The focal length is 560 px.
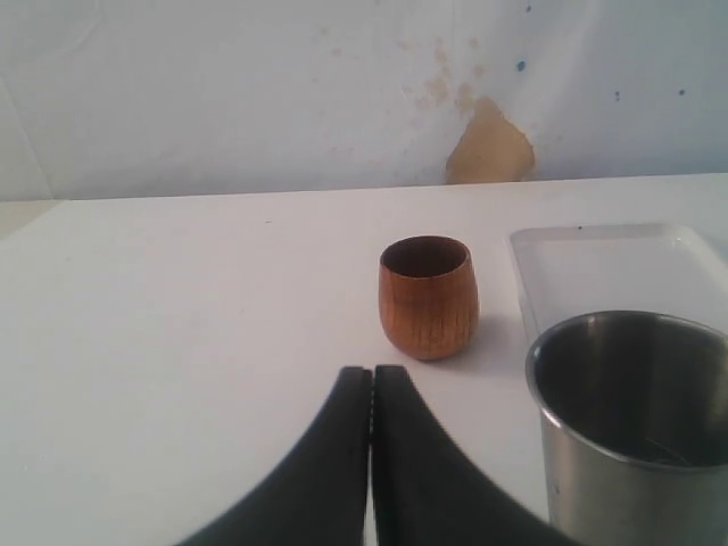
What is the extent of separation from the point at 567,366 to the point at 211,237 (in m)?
0.487

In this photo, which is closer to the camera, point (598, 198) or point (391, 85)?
point (598, 198)

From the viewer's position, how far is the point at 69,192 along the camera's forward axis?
86.4cm

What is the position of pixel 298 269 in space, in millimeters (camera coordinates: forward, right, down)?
(566, -64, 22)

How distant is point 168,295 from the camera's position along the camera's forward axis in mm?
547

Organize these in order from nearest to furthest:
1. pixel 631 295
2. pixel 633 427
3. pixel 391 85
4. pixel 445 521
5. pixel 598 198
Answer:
pixel 445 521 < pixel 633 427 < pixel 631 295 < pixel 598 198 < pixel 391 85

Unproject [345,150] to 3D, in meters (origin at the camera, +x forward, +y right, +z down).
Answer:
(0.757, -0.023, -0.131)

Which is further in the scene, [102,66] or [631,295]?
[102,66]

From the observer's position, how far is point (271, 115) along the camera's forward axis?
75.0 centimetres

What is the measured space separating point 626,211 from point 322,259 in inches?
12.94

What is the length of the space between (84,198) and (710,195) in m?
0.842

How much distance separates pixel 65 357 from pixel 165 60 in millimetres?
428

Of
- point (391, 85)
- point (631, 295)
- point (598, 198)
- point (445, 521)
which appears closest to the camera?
point (445, 521)

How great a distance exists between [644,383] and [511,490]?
9.6 centimetres

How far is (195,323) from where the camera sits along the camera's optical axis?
496 millimetres

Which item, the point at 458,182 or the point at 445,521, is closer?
the point at 445,521

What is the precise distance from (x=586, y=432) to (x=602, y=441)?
0.015 meters

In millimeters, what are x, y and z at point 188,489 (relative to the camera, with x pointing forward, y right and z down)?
(338, -104, 145)

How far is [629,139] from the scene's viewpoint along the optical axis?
2.272ft

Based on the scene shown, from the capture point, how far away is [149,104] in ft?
2.528

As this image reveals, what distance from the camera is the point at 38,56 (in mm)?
763

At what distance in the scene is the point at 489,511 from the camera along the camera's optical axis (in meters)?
0.066

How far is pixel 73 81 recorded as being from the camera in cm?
77.2
